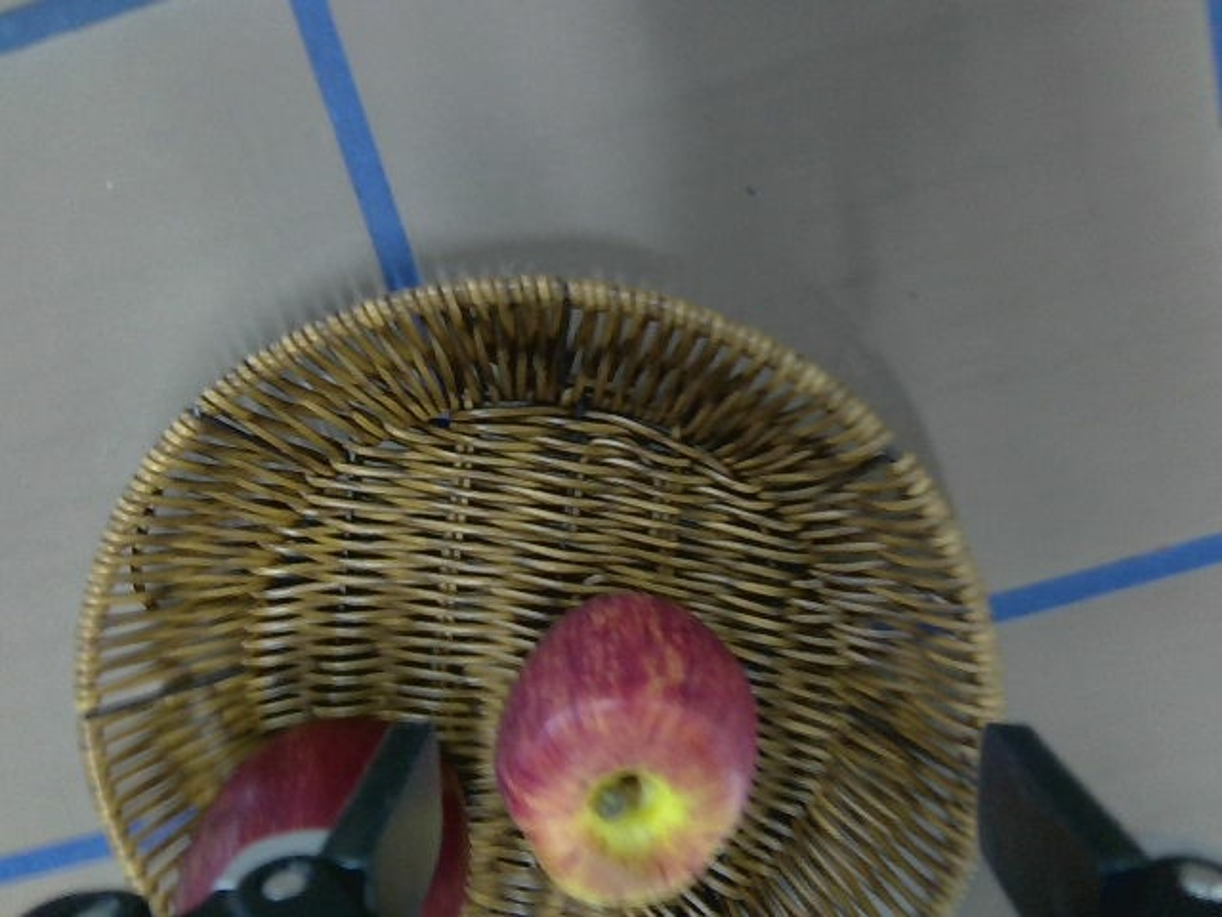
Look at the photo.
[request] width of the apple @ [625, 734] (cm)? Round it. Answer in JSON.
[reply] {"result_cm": 7}
